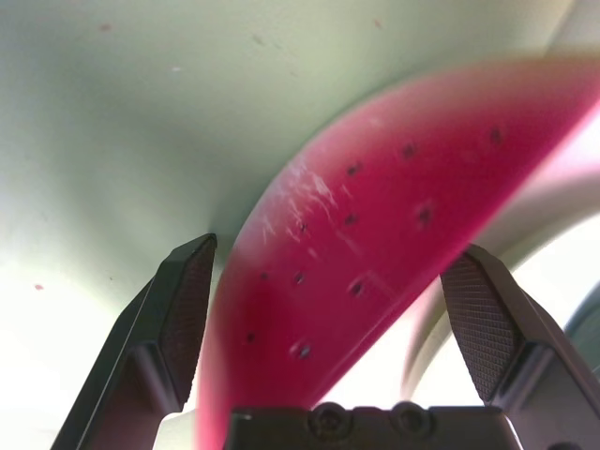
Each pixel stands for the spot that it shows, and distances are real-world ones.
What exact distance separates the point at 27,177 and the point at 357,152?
100mm

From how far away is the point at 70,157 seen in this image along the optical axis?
11.3 centimetres

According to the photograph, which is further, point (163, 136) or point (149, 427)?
point (163, 136)

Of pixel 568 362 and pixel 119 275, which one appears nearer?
pixel 568 362

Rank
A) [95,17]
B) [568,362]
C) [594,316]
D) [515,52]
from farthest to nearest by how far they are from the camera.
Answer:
1. [594,316]
2. [515,52]
3. [95,17]
4. [568,362]

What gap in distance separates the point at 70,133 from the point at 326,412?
106mm

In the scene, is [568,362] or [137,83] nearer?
[568,362]

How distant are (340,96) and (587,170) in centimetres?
11.1

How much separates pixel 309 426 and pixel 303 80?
10.0cm

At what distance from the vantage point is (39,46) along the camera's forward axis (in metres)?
0.10

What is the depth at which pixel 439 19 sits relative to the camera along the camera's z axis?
4.77 inches

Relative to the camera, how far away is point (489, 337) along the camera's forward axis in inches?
3.42

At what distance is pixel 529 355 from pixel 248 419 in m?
0.06

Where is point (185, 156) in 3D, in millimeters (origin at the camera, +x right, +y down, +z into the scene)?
(-36, -22, 121)

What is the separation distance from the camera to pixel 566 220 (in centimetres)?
15.7

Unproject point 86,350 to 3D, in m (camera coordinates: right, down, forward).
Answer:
(-0.077, 0.047, 0.135)

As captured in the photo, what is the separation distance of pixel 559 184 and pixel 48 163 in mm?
189

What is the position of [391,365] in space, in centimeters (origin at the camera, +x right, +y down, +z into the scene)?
(4.4, 6.4, 16.6)

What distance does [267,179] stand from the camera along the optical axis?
12.8 centimetres

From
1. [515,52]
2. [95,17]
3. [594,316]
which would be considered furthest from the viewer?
[594,316]

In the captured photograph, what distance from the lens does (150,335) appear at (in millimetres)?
77

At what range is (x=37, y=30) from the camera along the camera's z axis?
0.10 metres

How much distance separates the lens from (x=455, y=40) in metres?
0.12
